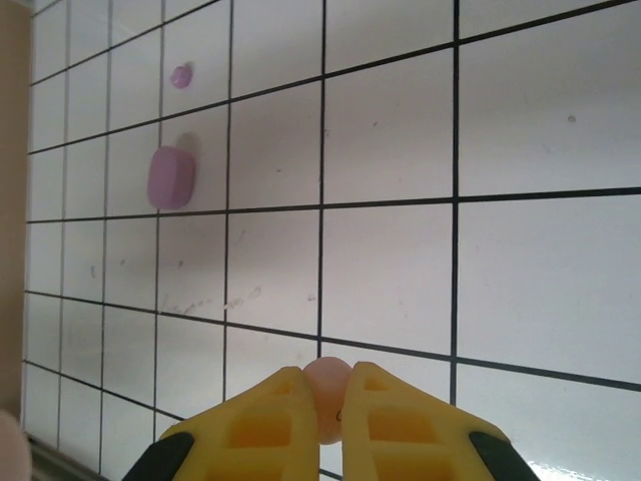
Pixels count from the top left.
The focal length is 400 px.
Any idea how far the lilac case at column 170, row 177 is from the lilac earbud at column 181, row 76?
Around 10.2 cm

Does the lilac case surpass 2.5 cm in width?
Yep

